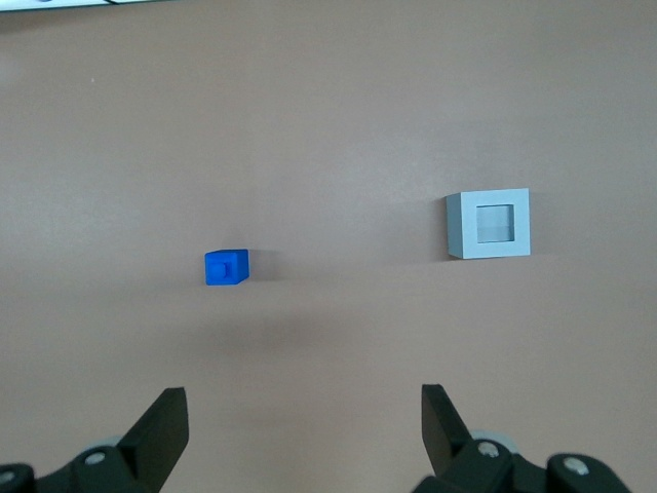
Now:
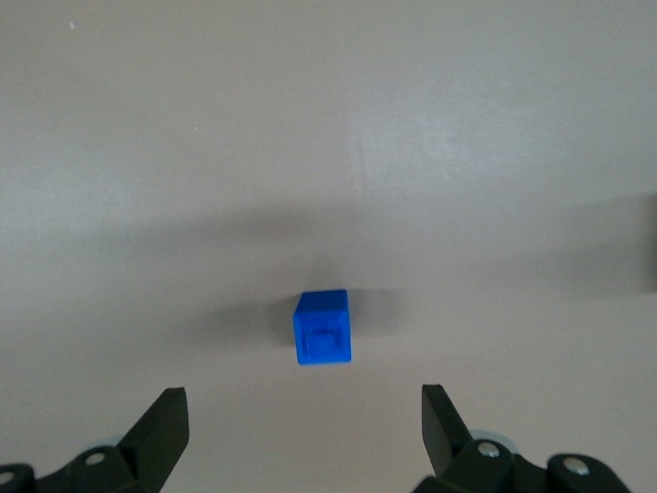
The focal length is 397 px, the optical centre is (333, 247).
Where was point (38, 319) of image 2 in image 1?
[48, 259]
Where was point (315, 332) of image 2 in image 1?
[216, 263]
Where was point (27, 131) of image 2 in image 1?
[57, 139]
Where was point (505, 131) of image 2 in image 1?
[348, 156]
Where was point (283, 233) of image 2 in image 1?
[210, 211]
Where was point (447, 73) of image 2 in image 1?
[313, 120]
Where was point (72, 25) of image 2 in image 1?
[93, 78]
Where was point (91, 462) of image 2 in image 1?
on the gripper
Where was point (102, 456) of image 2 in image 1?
on the gripper
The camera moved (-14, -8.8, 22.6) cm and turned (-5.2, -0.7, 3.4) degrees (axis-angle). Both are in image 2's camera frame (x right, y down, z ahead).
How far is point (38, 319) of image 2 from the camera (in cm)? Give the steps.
In image 1: (48, 259)
Lens distortion: small
With the camera's turn undone = (48, 259) rotated by (5.2, 0.7, -3.4) degrees = (56, 240)
Parallax in y = 240 - 319 = -79 px
Pixels from centre = 240 - 247 = -7 px
Depth = (focal length * move down - pixels from centre * move ahead) / parallax = (397 * (-8.8) - (-7) * 22.6) / (-79) = (-3493.6 - (-158.2)) / (-79) = -3335.4 / (-79) = 42.2 cm
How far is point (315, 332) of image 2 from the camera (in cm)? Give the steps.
In image 1: (216, 263)
Lens distortion: small
With the camera's turn undone = (216, 263) rotated by (5.2, 0.7, -3.4) degrees = (221, 234)
Parallax in y = 234 - 332 = -98 px
Pixels from centre = 234 - 247 = -13 px
Depth = (focal length * move down - pixels from centre * move ahead) / parallax = (397 * (-8.8) - (-13) * 22.6) / (-98) = (-3493.6 - (-293.8)) / (-98) = -3199.8 / (-98) = 32.7 cm
